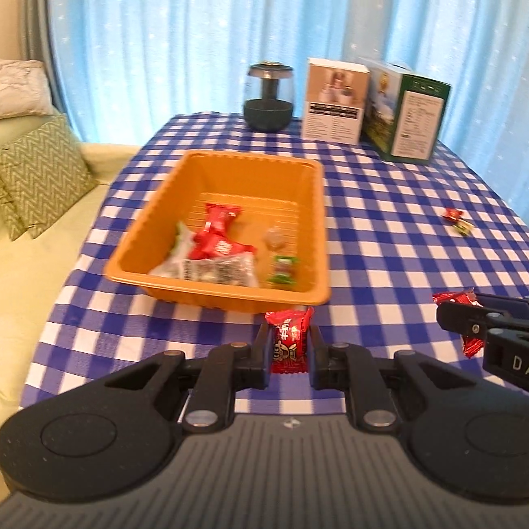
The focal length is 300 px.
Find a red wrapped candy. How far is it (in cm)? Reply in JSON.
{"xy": [290, 340], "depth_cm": 14.2}
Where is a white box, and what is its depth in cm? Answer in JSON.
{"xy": [335, 106], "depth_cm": 60.8}
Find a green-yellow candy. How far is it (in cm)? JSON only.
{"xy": [464, 227], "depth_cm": 45.2}
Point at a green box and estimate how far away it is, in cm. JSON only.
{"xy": [407, 113], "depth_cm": 54.1}
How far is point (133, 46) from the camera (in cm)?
82.1
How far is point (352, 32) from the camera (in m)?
0.65
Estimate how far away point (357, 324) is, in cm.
31.6
